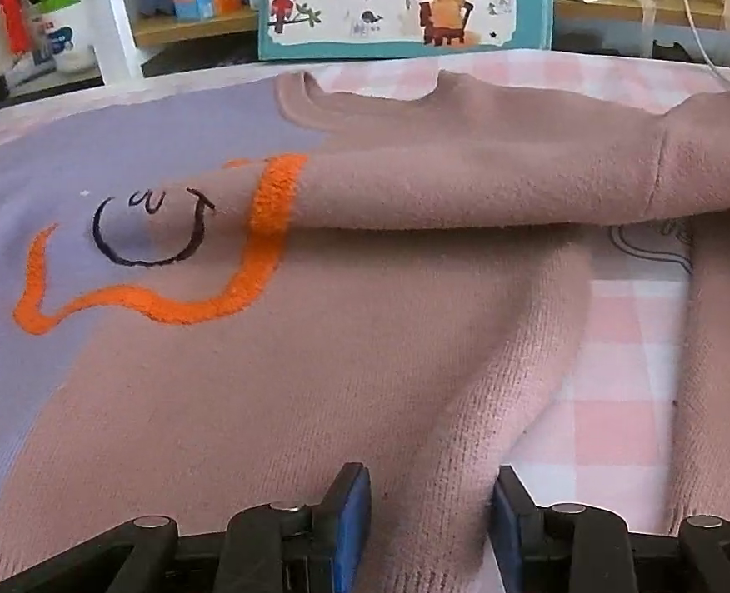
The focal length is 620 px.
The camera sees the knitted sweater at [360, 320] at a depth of one hundred ninety-nine millimetres.
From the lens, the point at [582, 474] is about one hundred sixty-five millimetres away.
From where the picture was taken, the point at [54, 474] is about one hundred sixty-one millimetres away.
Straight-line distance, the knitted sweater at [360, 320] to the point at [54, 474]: one hundred seven millimetres.
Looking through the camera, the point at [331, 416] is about one hundred seventy-one millimetres away.
